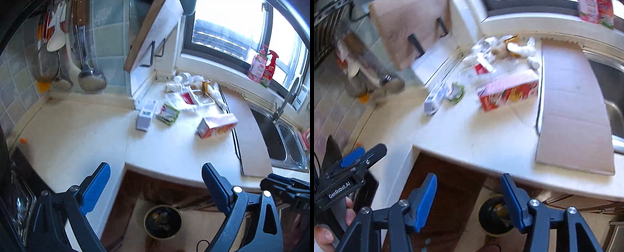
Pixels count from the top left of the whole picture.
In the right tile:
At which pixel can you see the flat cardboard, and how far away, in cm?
[573,102], 22.7 cm

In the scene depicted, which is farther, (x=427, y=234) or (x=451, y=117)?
(x=427, y=234)

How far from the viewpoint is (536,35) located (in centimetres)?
42.4

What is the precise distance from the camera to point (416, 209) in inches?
2.58

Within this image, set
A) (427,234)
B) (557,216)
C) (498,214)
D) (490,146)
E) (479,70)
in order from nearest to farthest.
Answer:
(557,216)
(490,146)
(479,70)
(427,234)
(498,214)

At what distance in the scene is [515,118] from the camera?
274 millimetres

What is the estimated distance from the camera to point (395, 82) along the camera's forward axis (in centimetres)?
43.6

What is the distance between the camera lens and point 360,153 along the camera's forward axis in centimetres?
19.4

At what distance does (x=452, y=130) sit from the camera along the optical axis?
1.059ft

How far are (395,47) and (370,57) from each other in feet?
0.644

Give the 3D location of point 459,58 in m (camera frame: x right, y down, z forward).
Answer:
(-0.041, -0.286, 0.536)

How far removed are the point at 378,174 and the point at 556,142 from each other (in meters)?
0.482

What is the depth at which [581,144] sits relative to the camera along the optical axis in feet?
0.586

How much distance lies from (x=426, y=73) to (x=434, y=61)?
59 mm

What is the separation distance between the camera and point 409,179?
360mm

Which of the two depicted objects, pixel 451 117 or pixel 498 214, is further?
pixel 498 214

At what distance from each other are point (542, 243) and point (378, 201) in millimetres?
421

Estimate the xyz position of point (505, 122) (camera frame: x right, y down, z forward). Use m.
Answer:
(0.075, -0.009, 0.279)
